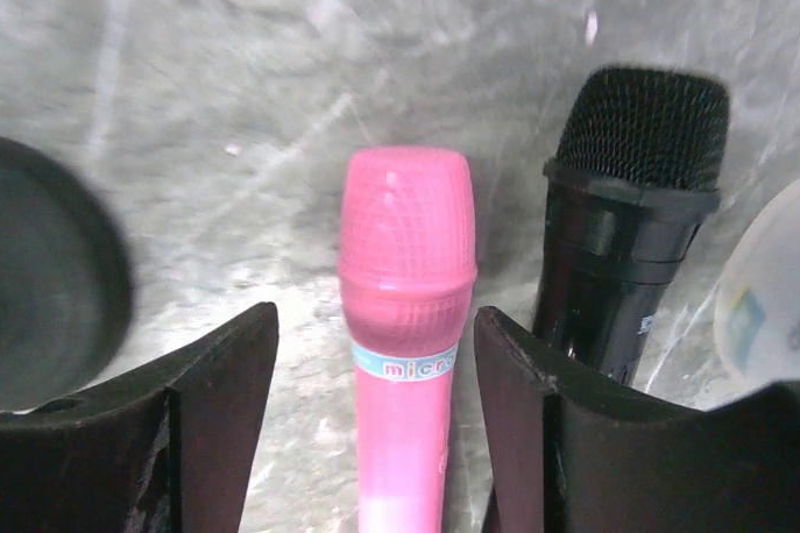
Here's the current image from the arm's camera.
If image x increased to the left instead, would the x of the black microphone @ (634, 196) minus the x of the pink microphone @ (405, 265) be positive or negative?
A) negative
B) positive
=> A)
Taking error as where the robot ended minus where it should be, in image x increasing rightward: if it should be at the black microphone @ (634, 196) but ended at the pink microphone @ (405, 265), is the error positive or negative?
A) negative
B) positive
=> A)
